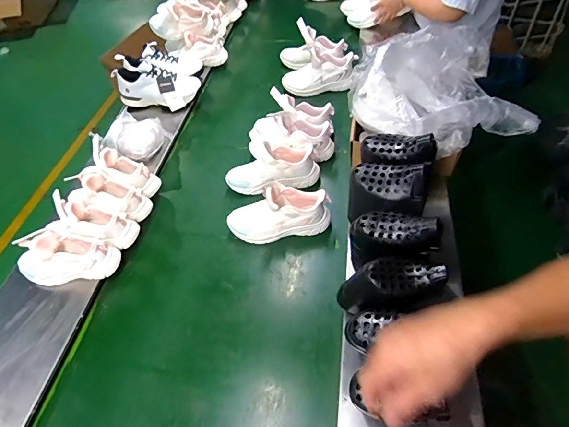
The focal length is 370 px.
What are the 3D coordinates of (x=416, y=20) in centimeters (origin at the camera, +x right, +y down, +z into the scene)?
(53.6, -78.6, 149.2)

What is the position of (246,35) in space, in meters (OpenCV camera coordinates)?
(-0.194, -0.909, 1.868)

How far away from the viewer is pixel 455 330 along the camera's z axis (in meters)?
0.34

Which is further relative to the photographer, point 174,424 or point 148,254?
point 148,254

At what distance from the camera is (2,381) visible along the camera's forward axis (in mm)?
747

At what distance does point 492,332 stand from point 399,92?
781 millimetres

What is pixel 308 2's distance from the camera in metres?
1.92

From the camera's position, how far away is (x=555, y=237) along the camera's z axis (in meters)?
1.76

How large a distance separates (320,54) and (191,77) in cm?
47.2

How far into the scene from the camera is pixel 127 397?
0.71 metres

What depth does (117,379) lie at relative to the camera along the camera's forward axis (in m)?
0.73

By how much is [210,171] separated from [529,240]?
1642 millimetres

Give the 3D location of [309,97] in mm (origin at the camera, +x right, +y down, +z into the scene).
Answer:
(92, -421, 1331)

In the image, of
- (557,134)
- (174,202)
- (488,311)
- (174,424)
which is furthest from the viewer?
(557,134)

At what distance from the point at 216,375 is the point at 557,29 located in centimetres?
272.0

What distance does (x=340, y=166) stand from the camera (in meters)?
1.08

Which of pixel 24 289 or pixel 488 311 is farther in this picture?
pixel 24 289

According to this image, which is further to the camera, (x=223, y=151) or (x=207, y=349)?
(x=223, y=151)

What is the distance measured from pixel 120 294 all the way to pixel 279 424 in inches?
17.90

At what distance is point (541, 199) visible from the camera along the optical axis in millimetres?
1755

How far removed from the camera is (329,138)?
1065 mm

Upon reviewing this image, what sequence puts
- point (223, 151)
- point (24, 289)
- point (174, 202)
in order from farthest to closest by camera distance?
point (223, 151) → point (174, 202) → point (24, 289)

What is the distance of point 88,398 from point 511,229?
1958 mm
